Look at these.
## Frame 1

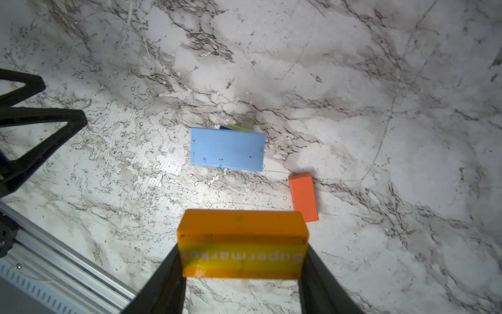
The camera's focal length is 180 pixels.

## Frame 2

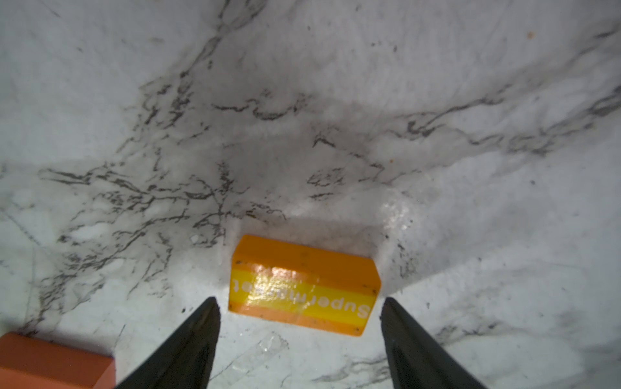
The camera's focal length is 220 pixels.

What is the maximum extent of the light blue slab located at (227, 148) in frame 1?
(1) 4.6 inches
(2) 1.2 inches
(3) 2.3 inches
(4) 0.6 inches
3

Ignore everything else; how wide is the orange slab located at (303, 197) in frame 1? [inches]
1.2 inches

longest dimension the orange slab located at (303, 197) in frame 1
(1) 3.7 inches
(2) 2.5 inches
2

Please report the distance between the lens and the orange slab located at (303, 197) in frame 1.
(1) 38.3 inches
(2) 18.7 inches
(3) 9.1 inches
3

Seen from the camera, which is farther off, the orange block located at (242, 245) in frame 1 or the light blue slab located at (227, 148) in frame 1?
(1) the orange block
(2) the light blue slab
2

